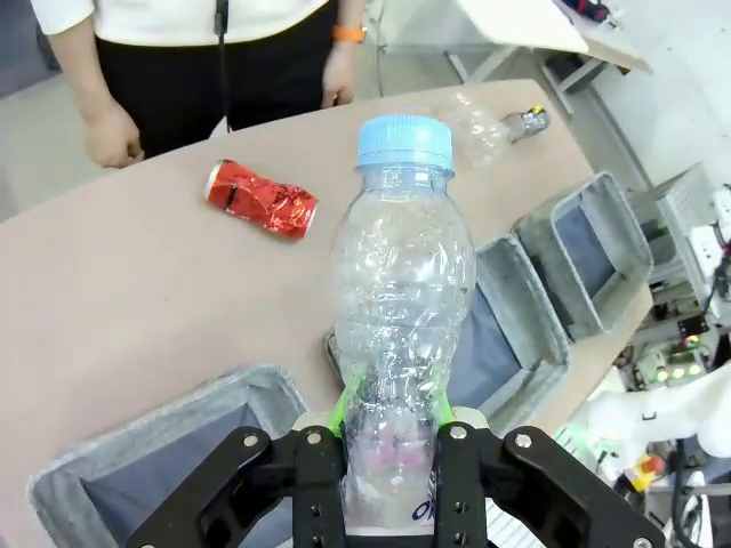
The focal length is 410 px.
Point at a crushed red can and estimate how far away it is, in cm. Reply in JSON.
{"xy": [282, 208], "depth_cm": 44.9}
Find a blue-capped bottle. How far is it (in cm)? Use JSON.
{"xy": [404, 250], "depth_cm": 10.3}
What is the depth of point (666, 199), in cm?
143.2
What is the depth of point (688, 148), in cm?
246.8
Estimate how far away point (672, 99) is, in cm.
242.4
